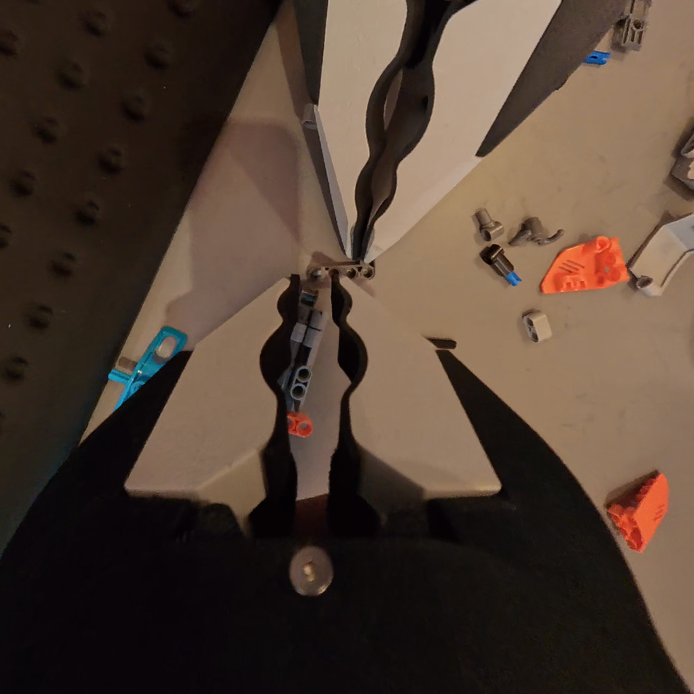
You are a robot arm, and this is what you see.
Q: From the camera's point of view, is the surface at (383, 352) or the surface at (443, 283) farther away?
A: the surface at (443, 283)
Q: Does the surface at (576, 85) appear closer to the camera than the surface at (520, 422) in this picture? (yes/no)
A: no
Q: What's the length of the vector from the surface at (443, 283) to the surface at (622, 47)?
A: 15.6 centimeters
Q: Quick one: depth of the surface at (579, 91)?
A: 19.1 centimeters
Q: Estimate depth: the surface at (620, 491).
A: 23.4 centimeters
